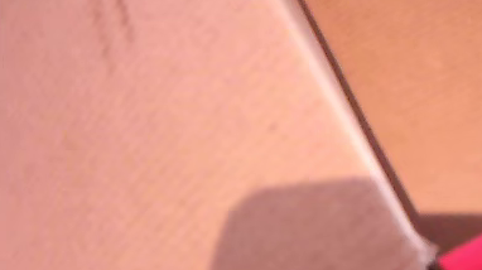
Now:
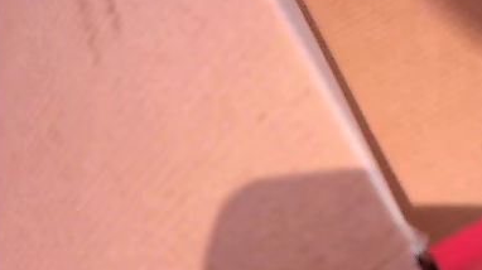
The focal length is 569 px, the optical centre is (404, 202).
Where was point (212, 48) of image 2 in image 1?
[225, 59]
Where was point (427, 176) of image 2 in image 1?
[431, 188]
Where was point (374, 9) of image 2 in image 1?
[380, 24]
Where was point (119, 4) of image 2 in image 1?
[133, 16]
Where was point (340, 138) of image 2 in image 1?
[350, 147]
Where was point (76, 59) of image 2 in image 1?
[89, 70]
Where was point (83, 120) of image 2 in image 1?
[96, 129]
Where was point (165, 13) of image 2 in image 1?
[179, 25]
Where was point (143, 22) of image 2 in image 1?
[157, 33]
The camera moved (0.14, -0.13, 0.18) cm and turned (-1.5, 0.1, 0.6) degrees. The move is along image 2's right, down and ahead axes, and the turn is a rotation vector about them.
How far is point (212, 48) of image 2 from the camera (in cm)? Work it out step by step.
Match in image 1: (225, 59)
Lens distortion: small
With the camera's turn undone = (225, 59) rotated by (1.5, -0.1, -0.6) degrees = (221, 45)
Parallax in x = 221 - 212 = 9 px, too small to triangulate
Estimated depth ≈ 12.4 cm
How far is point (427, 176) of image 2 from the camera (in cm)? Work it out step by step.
Match in image 1: (431, 188)
Lens distortion: small
With the camera's turn undone = (431, 188) rotated by (1.5, -0.1, -0.6) degrees = (430, 173)
Parallax in x = 430 - 427 = 3 px, too small to triangulate
Estimated depth ≈ 22.1 cm
